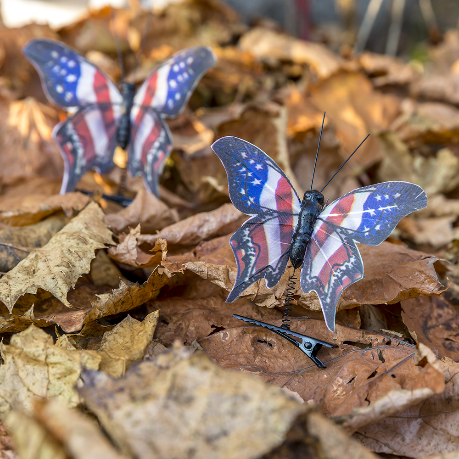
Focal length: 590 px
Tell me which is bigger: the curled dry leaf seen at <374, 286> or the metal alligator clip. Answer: The curled dry leaf
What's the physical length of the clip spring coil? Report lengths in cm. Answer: 2.5 cm
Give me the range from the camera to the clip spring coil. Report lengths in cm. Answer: 24.0 cm
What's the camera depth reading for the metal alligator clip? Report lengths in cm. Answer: 23.2 cm
